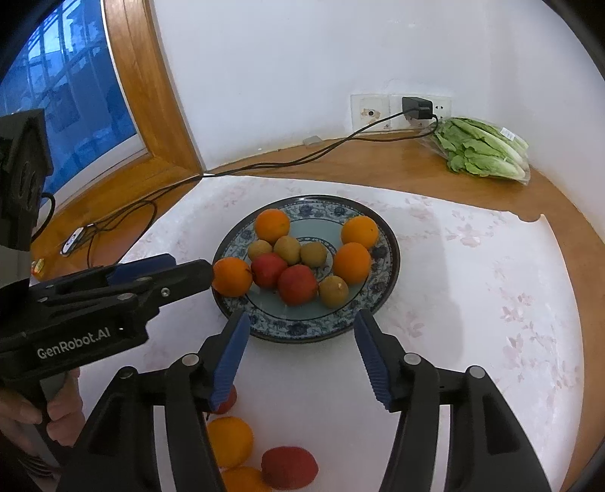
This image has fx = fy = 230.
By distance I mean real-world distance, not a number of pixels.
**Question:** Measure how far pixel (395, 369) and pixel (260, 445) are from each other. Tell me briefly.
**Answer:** Roughly 12.2 cm in a straight line.

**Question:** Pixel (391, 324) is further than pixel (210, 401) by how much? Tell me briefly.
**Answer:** Approximately 11.0 cm.

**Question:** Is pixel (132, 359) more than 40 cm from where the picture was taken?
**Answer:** no

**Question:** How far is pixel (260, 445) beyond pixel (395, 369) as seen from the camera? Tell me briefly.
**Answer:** 4.9 cm, approximately.

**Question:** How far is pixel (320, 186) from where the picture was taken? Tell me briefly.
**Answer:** 32.5 cm.

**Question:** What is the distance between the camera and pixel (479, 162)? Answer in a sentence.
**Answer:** It's 28.9 cm away.

